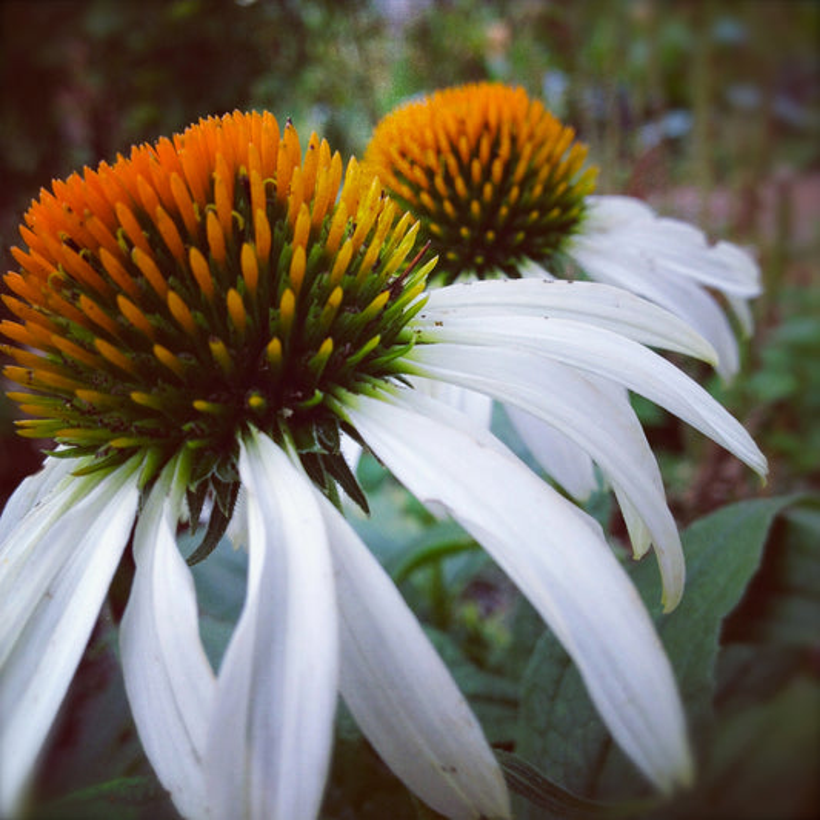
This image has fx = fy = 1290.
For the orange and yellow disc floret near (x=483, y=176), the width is 3.1 centimeters.
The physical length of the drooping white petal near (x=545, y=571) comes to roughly 3.7 centimeters.
